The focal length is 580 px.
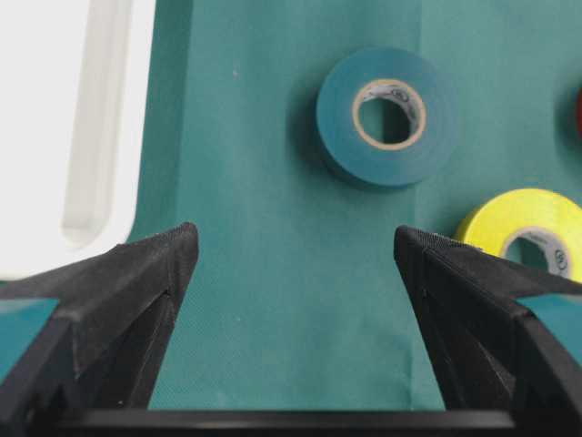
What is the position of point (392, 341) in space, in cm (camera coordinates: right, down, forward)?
(5.3, 6.1, 27.8)

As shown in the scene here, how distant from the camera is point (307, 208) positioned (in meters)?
0.286

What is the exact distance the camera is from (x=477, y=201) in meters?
0.295

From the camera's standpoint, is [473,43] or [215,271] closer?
[215,271]

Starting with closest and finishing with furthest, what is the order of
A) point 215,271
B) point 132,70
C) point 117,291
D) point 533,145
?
point 117,291 < point 132,70 < point 215,271 < point 533,145

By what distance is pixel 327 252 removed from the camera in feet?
0.930

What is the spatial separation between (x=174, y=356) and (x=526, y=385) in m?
0.202

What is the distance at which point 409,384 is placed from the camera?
27.5 cm

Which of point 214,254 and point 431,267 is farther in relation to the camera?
point 214,254

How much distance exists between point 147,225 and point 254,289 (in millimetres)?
59

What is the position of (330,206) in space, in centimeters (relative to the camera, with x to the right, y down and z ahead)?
(2.5, -0.5, 28.8)

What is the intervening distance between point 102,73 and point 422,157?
0.537 ft

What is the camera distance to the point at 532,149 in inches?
11.95

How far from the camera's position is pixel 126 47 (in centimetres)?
25.2

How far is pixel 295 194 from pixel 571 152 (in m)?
0.150

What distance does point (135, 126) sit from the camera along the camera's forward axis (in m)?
0.244

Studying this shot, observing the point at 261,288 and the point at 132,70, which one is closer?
the point at 132,70

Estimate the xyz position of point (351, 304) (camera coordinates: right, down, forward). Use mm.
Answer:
(34, 43, 280)

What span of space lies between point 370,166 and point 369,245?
0.130 ft

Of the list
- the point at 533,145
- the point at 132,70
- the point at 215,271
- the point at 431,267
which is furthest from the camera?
the point at 533,145

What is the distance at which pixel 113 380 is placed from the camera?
0.128 m

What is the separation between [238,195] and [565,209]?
0.159 m

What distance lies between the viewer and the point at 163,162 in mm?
283
